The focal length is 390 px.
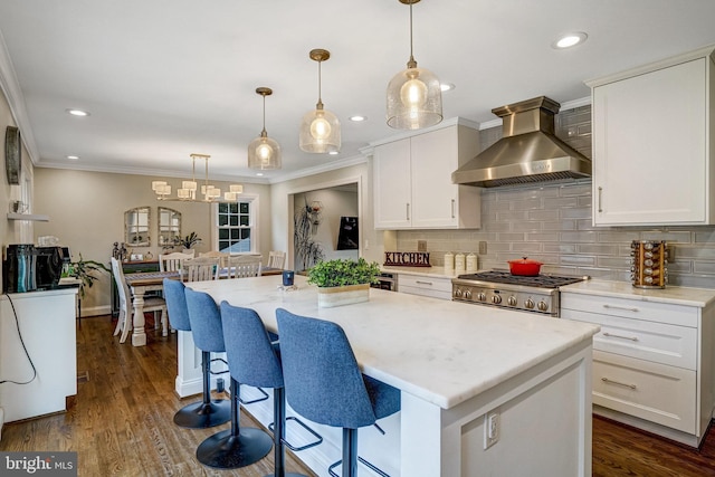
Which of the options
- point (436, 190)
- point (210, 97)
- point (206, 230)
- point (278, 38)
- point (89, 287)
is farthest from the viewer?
point (206, 230)

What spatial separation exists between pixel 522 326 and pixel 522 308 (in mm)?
1417

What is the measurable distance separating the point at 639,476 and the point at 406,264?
8.98 feet

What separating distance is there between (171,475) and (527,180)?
3298 millimetres

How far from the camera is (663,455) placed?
87.5 inches

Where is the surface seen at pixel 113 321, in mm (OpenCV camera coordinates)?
(-3551, 1203, 5684)

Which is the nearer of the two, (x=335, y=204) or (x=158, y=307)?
(x=158, y=307)

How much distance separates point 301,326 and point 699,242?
288cm

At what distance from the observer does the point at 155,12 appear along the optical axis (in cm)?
191

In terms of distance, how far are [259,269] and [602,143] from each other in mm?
3744

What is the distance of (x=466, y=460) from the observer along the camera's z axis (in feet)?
3.59

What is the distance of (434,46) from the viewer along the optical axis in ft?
7.48

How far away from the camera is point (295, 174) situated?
6.93 m

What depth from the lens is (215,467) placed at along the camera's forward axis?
6.79 feet

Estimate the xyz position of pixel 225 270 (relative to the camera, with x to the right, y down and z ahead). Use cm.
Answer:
(-170, 42, 503)

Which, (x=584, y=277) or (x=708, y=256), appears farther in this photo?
(x=584, y=277)

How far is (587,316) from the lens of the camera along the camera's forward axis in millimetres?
2654

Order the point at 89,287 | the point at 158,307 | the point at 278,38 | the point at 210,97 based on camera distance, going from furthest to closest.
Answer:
the point at 89,287 > the point at 158,307 > the point at 210,97 > the point at 278,38

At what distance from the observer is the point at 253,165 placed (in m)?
2.75

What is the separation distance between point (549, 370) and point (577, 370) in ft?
0.92

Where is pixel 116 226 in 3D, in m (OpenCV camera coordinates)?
(-3.87, -0.20, 6.28)

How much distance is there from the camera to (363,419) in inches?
47.6

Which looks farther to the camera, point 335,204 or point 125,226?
point 335,204
